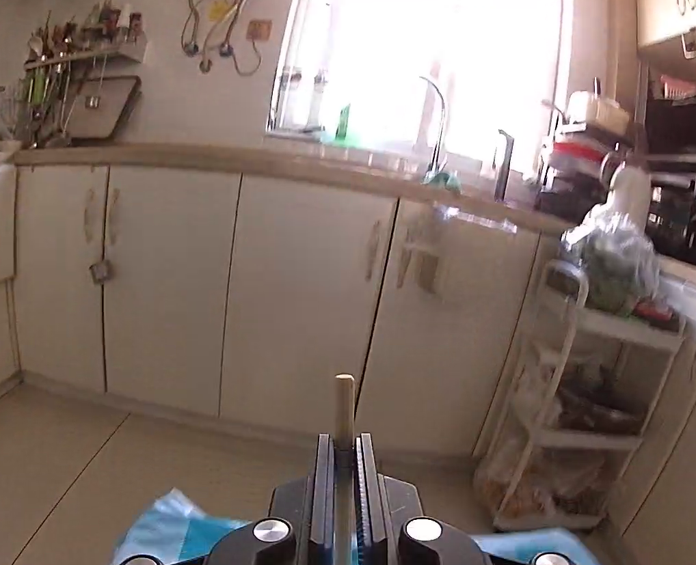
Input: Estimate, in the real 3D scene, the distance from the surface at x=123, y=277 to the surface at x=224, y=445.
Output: About 21.4 in
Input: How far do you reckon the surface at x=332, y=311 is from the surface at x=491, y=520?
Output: About 26.8 in
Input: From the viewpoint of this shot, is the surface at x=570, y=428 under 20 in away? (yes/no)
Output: No
